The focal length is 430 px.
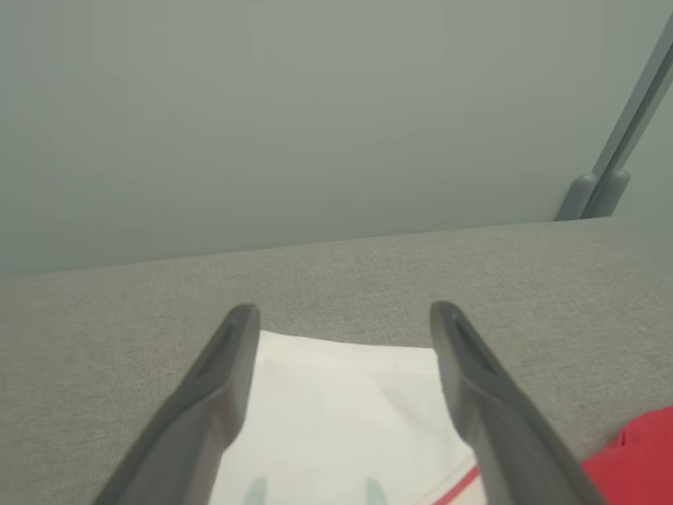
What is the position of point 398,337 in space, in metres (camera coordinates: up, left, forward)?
(-0.047, -0.035, 0.237)

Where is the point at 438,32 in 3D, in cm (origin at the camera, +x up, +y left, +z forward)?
(23.7, -11.0, 47.6)

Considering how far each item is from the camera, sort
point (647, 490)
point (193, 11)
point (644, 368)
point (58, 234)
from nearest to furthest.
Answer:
point (647, 490)
point (644, 368)
point (193, 11)
point (58, 234)

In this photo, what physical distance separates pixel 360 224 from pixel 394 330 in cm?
38.8

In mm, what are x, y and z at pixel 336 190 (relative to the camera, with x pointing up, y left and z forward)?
(80, 1, 575)

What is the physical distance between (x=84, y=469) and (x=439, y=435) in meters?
0.153

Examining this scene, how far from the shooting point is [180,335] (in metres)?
0.236

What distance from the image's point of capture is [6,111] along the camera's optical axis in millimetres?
430

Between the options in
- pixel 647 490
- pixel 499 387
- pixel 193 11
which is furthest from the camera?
pixel 193 11

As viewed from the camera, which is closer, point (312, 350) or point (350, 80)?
point (312, 350)

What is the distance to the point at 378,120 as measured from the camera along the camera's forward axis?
52.4 centimetres

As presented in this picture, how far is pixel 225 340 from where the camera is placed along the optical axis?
9.0 cm

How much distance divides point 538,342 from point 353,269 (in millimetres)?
123

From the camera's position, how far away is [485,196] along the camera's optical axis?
637 mm

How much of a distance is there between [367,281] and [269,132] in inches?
11.48

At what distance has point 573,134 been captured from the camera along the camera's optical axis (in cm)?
60.0

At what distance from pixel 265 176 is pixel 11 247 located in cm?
32.4

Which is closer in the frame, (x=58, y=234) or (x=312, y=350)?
(x=312, y=350)

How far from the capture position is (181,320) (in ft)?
0.806

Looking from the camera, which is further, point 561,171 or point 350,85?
point 561,171

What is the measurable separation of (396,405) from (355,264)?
0.380 ft

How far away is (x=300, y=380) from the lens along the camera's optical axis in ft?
0.680

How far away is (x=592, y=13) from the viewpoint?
1.630 feet
